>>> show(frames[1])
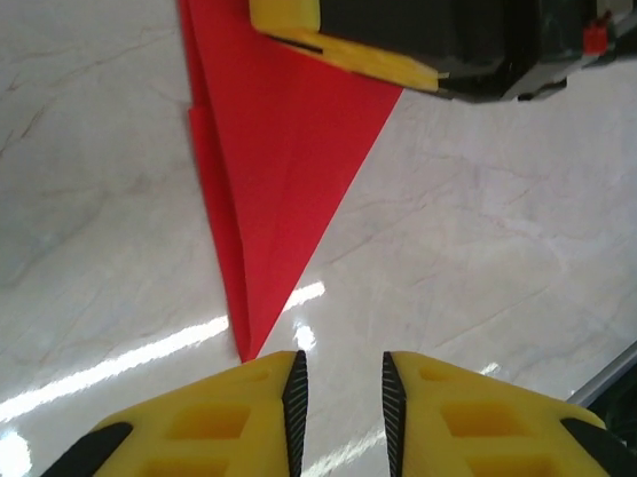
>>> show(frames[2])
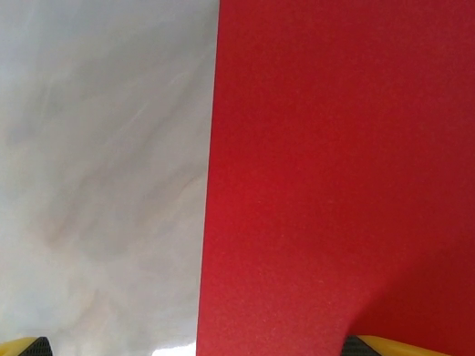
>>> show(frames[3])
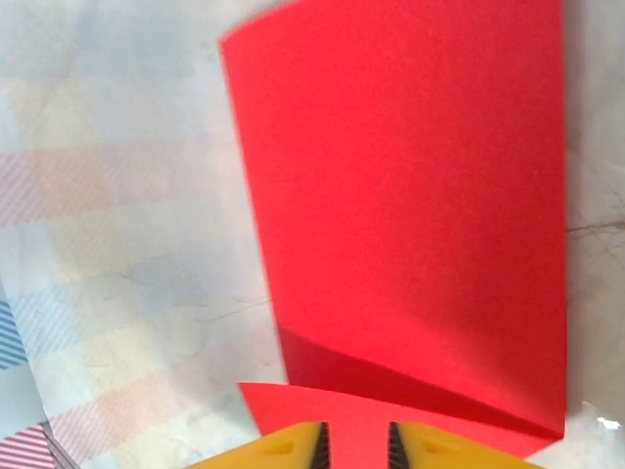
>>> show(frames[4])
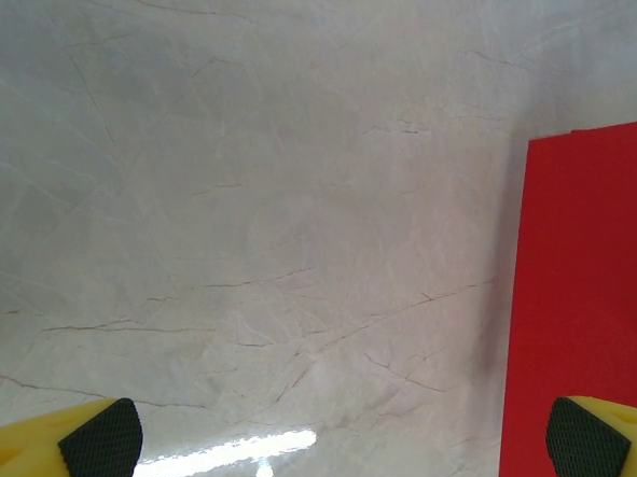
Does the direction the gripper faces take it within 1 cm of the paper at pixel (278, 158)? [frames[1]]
No
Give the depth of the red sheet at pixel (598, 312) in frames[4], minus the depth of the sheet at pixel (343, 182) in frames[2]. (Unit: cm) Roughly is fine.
12 cm
